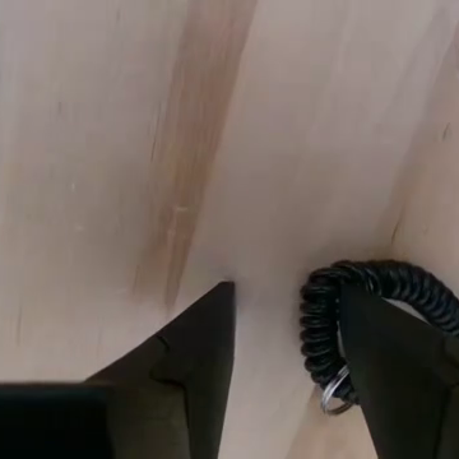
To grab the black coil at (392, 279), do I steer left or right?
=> right
